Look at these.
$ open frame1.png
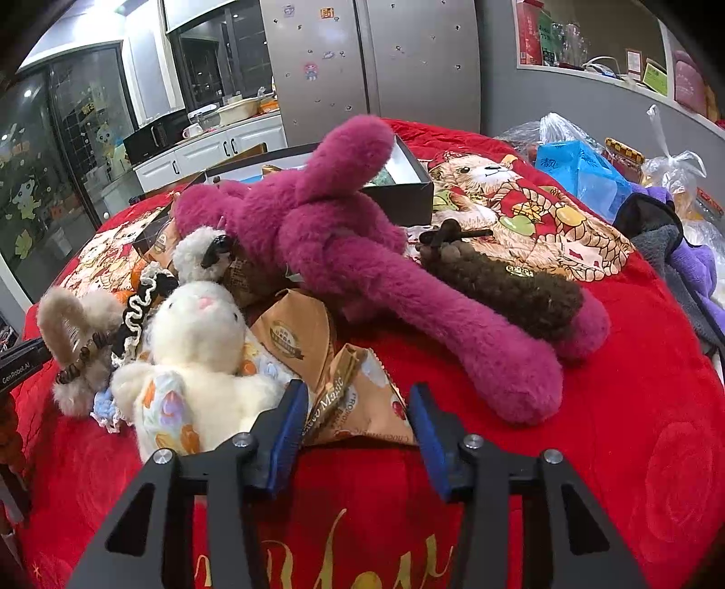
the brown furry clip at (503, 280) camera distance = 11.3 cm
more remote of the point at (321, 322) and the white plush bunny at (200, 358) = the point at (321, 322)
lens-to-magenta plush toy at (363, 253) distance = 11.9 cm
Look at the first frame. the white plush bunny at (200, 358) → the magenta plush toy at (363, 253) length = 8.3 cm
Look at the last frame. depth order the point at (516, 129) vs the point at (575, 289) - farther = the point at (516, 129)
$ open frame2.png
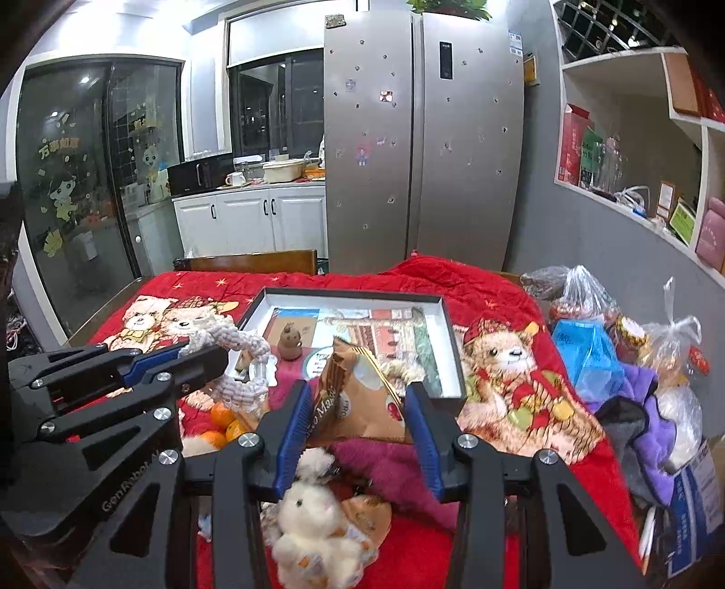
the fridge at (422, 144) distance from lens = 101.9 cm
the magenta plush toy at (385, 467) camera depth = 19.1 cm
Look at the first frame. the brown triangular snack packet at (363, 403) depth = 10.1 cm
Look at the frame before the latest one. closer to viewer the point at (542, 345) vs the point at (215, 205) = the point at (542, 345)
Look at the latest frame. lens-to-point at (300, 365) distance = 36.7 cm
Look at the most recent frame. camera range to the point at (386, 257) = 135.5 cm
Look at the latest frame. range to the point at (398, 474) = 18.6 cm
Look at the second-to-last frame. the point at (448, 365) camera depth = 13.4 cm
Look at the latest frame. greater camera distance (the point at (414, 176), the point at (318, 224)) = the point at (318, 224)
